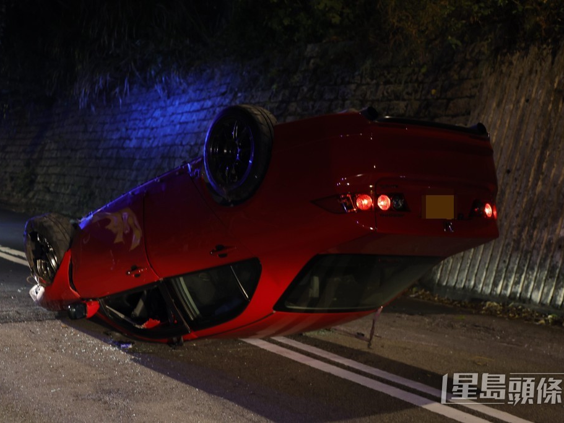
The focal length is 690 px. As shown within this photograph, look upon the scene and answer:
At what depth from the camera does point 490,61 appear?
9327mm

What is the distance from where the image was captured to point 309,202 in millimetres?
4137

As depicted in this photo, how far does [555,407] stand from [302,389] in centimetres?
172

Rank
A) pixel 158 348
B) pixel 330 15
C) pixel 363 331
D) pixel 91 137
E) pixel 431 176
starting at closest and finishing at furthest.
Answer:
pixel 431 176, pixel 158 348, pixel 363 331, pixel 330 15, pixel 91 137

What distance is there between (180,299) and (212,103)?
9.83 meters

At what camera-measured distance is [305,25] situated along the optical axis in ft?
41.2

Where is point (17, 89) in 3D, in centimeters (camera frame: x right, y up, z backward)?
(-876, 404, -2270)

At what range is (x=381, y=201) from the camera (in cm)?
402

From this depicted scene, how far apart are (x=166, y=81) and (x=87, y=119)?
3.70m

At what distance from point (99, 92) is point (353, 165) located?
1554 centimetres

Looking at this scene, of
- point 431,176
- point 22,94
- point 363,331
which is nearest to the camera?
point 431,176

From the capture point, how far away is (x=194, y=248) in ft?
15.7

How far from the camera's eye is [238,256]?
4589 millimetres

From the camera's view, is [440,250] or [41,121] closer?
[440,250]

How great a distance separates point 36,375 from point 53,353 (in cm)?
52

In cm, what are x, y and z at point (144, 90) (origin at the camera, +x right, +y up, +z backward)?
(-338, 299, -1691)

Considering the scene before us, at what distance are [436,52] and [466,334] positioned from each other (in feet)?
15.9

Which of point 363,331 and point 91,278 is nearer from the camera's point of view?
point 91,278

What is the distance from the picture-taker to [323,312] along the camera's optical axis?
4869mm

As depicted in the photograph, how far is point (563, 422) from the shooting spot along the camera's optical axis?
4.41m

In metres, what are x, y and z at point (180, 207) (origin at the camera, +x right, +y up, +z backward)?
(-0.73, 0.03, -4.92)

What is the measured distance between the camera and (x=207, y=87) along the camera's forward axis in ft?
48.7

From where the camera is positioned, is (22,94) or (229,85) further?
(22,94)
